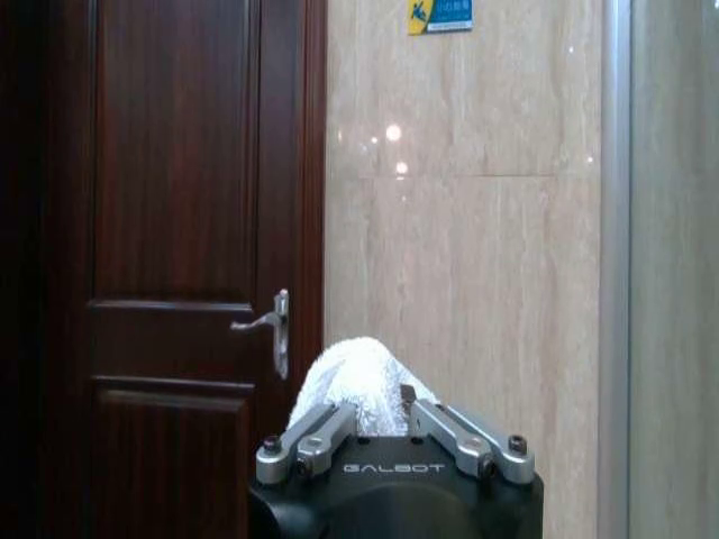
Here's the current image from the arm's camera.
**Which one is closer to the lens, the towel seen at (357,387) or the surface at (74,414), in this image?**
towel seen at (357,387)

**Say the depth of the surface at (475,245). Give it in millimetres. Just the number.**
675

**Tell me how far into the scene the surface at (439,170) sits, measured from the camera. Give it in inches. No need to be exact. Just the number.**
27

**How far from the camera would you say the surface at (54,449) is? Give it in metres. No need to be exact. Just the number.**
0.91

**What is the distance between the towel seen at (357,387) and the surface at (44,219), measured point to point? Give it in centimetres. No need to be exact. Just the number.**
108

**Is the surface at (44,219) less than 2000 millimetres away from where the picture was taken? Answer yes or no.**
yes

